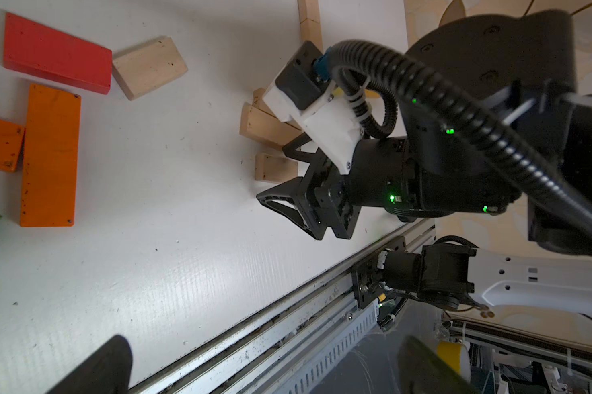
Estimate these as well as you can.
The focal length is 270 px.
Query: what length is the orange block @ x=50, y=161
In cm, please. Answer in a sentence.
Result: The estimated length of the orange block @ x=50, y=161 is 8.7 cm.
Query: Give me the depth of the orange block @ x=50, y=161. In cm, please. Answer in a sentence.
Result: The orange block @ x=50, y=161 lies at roughly 17.9 cm from the camera.
